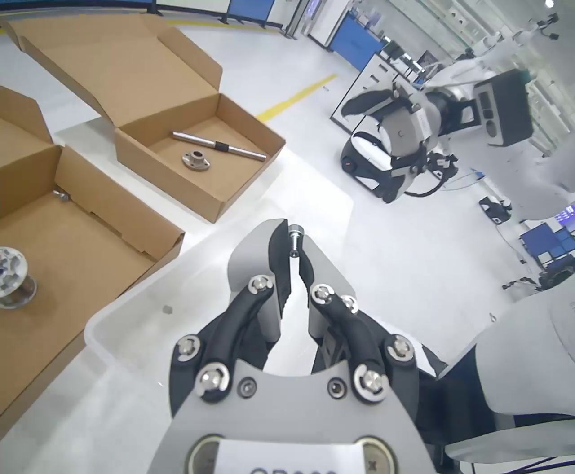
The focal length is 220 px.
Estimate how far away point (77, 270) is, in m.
0.275
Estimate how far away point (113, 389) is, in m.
0.232
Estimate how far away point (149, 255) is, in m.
0.333
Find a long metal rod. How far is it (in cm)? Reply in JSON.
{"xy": [222, 147], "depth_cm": 53.4}
